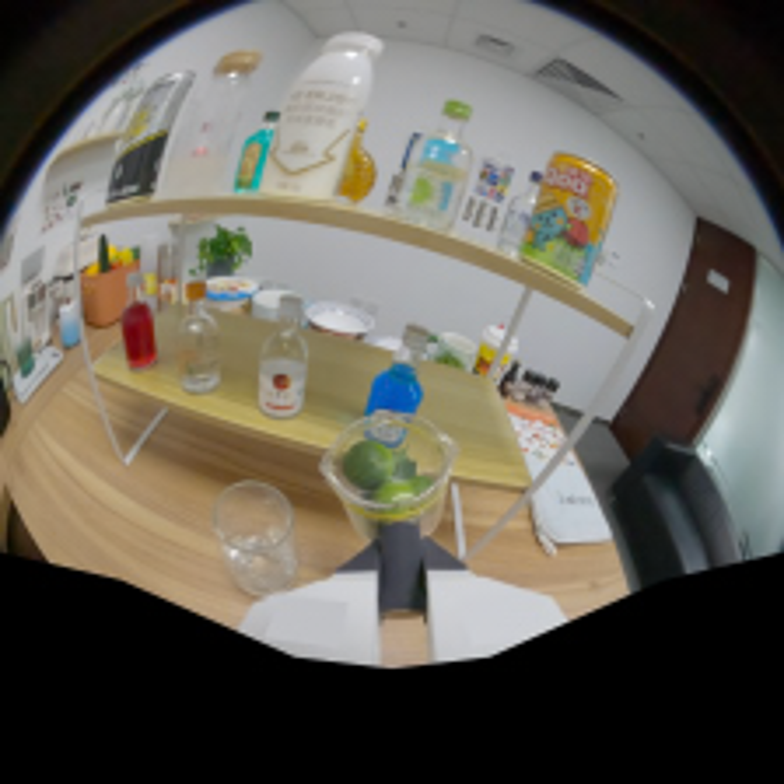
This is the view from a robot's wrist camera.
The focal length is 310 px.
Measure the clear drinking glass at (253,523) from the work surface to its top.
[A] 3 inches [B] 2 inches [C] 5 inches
[C]
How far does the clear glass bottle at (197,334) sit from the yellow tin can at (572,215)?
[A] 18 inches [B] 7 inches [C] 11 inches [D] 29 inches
[C]
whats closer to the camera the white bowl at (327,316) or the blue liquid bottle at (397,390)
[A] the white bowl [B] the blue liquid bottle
[B]
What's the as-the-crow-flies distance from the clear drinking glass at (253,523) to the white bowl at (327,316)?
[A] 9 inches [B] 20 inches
[B]
